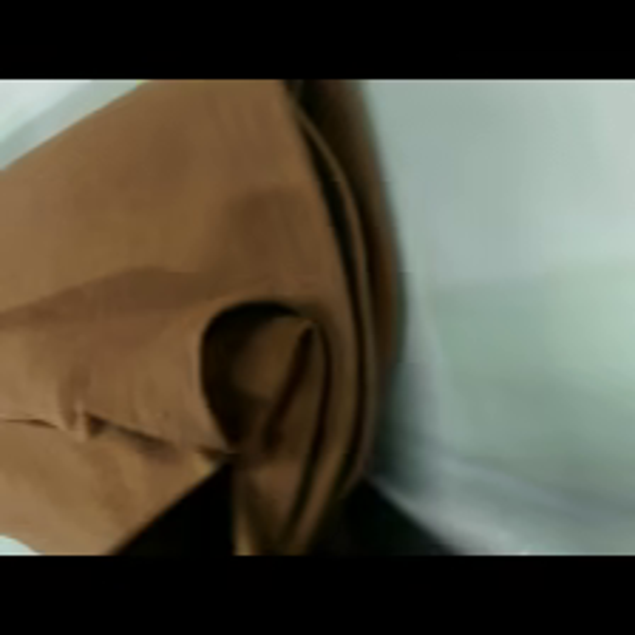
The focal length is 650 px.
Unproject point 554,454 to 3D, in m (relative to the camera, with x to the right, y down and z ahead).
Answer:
(0.056, 0.021, 0.131)

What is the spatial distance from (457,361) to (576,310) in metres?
0.025

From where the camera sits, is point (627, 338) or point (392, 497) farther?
point (392, 497)

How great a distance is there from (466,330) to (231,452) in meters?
0.056

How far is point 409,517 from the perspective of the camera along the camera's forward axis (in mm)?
150

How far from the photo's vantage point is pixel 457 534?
0.155 m

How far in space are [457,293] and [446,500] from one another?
1.96 inches

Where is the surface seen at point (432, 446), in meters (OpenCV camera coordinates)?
(0.035, 0.021, 0.143)

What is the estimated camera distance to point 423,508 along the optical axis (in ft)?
0.503

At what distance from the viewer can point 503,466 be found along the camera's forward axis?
5.34 inches

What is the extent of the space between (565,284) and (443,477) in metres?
0.052

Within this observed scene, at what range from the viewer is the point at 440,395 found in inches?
5.40

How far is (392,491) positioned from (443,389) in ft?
0.107

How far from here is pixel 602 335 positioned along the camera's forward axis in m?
0.115

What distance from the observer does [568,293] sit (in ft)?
0.380

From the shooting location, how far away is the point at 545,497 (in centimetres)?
13.7

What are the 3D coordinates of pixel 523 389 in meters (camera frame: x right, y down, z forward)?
(0.049, 0.007, 0.130)

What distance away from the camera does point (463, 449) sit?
13.9 centimetres
